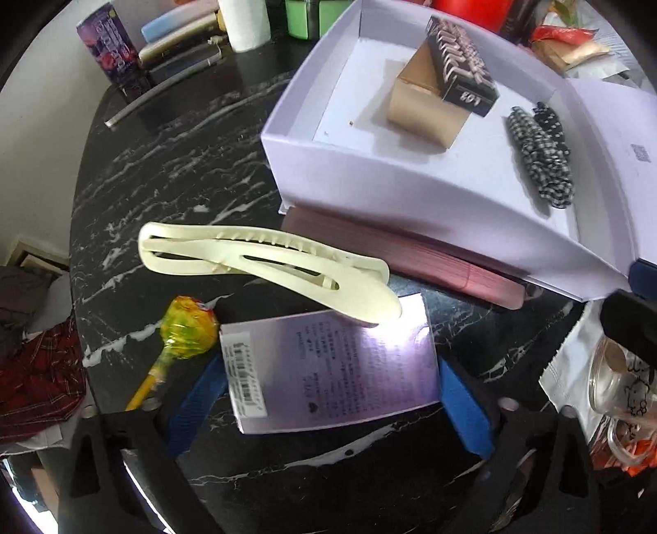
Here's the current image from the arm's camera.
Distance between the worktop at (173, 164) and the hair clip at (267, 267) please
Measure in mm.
116

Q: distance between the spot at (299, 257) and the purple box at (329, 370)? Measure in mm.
47

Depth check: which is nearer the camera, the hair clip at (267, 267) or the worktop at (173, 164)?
hair clip

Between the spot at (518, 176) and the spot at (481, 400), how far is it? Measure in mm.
155

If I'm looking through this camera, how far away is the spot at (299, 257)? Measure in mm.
97

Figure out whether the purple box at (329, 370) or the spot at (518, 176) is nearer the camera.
purple box at (329, 370)

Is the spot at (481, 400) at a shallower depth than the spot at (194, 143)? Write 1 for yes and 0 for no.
1

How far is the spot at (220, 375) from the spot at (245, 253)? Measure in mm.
54

